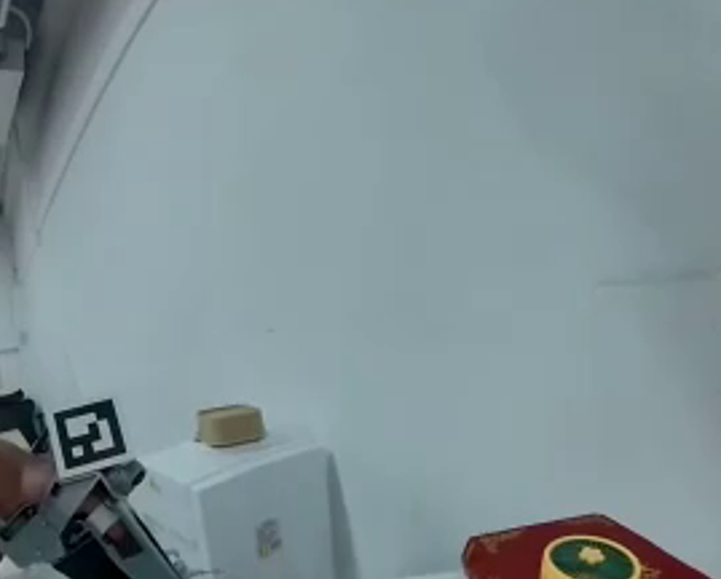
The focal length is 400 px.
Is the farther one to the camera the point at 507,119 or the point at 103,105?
the point at 103,105

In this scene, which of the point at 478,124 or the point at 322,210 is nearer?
the point at 478,124

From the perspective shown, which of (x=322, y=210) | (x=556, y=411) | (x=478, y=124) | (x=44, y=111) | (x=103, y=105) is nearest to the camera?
(x=556, y=411)

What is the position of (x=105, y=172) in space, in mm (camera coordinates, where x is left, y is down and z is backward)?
(1018, -560, -1554)

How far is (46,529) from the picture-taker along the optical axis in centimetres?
20.8

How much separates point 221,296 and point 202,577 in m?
0.669

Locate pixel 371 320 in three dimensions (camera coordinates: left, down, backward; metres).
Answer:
(-0.018, 0.049, -0.686)

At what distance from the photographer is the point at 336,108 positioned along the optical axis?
73.9cm

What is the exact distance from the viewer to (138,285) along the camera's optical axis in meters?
1.348

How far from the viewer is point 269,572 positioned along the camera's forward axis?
0.553 meters

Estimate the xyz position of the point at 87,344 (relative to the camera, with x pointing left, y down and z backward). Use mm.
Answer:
(1441, 211, -1850)

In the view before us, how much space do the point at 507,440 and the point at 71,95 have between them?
8.605 feet

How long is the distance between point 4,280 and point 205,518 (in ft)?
17.340

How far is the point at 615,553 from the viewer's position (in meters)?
0.279

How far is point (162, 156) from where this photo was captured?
1196mm

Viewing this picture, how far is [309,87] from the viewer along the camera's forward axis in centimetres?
78.1

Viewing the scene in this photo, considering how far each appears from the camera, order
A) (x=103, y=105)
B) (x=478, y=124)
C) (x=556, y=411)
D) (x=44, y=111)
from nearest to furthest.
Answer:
(x=556, y=411)
(x=478, y=124)
(x=103, y=105)
(x=44, y=111)

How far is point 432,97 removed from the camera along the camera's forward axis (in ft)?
2.040

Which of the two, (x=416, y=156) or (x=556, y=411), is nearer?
(x=556, y=411)

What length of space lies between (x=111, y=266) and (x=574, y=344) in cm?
166.2

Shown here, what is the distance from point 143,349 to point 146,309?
0.525ft

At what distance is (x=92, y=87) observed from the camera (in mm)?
1687

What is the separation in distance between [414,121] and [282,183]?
300mm
